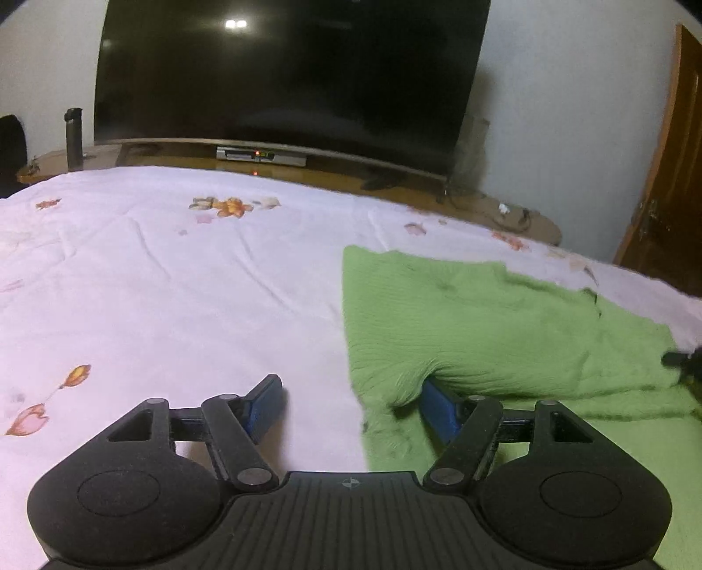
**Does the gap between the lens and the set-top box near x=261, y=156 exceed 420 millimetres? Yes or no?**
yes

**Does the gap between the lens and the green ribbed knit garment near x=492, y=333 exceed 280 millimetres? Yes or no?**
no

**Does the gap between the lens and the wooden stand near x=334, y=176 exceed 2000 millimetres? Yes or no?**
no

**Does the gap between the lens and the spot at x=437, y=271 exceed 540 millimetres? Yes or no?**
no

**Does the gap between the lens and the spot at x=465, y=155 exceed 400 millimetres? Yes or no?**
yes

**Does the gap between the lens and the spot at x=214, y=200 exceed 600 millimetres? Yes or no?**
no

